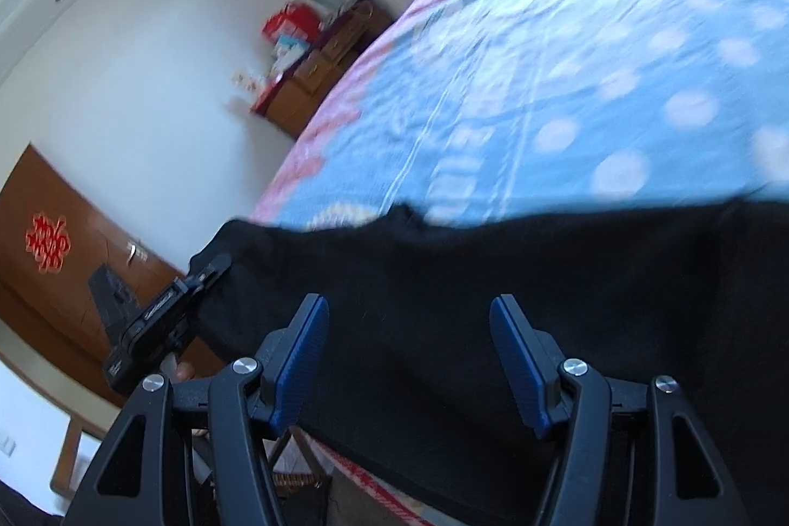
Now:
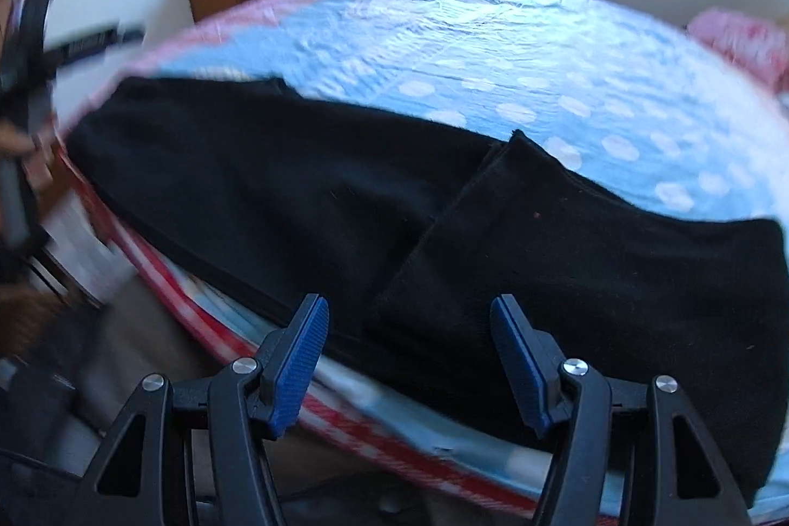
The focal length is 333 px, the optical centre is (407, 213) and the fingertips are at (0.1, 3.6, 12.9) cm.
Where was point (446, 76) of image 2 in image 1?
[575, 94]
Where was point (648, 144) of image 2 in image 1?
out of view
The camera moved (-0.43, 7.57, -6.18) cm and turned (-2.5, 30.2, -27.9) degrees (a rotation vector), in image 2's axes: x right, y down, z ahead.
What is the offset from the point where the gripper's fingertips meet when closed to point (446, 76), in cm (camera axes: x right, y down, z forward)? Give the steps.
Same point in image 1: (575, 94)
Lens distortion: too large to triangulate
Depth by eye ≈ 29.5 cm
Right of the camera ≈ 3.7 cm
Down from the camera ≈ -13.0 cm
Offset = (right, down, depth) - fingertips = (3.7, -13.0, 29.5) - (0.1, 3.6, 12.9) = (3.6, -16.6, 16.6) cm
Is that point where the fingertips would close? no
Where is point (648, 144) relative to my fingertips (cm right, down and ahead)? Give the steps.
Same point in image 1: out of view, so can't triangulate
Depth by eye ≈ 21.4 cm
Right of the camera ≈ 19.6 cm
Down from the camera ≈ -5.6 cm
Offset = (right, down, depth) - fingertips = (19.6, -5.6, 21.4) - (0.1, 3.6, 12.9) = (19.5, -9.2, 8.5) cm
Is that point where the fingertips would close? no
